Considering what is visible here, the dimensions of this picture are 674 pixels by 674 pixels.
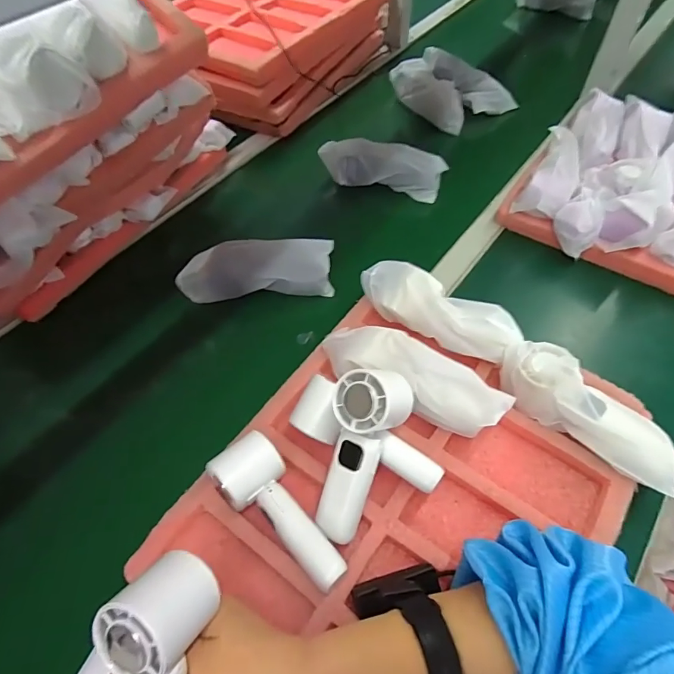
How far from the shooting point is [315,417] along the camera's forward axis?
416mm

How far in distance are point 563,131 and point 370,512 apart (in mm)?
632

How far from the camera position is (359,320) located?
525mm

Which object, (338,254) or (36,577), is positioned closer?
(36,577)

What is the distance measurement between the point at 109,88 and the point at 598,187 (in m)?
0.621

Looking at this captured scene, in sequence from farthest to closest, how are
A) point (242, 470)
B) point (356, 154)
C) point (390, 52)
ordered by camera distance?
point (390, 52) > point (356, 154) > point (242, 470)

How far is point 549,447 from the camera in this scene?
0.430 meters

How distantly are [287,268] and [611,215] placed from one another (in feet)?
1.360

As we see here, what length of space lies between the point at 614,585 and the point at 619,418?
188mm

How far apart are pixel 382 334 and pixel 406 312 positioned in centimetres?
5.2

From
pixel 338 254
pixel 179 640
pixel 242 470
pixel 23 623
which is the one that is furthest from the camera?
pixel 338 254

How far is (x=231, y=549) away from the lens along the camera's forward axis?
0.390 m

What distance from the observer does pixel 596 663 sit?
0.249 metres

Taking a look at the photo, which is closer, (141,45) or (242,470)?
(242,470)

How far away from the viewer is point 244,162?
0.805 metres

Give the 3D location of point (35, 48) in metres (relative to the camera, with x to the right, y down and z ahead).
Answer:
(-0.294, -0.281, 0.424)

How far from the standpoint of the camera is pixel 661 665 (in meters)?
0.218

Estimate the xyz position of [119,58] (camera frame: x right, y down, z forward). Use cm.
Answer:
(-24.7, -31.6, 49.6)

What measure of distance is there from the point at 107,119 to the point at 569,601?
647mm

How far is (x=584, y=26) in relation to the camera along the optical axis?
1.077 meters

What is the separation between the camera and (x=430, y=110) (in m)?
0.790

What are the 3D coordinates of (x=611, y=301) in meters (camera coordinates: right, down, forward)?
(0.360, -0.046, 0.576)
